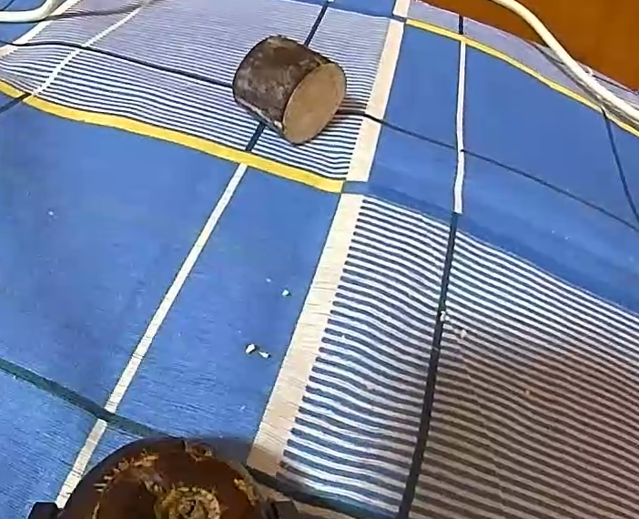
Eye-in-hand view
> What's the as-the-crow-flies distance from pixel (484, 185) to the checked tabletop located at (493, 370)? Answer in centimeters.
8.5 centimeters
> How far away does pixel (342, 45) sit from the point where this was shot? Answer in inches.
10.8 inches
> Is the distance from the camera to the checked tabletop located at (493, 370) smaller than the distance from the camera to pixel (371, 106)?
yes
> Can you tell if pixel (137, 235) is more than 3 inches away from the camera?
yes
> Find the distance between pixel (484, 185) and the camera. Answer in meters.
0.217 meters
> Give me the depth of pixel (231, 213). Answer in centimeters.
17.9 centimeters
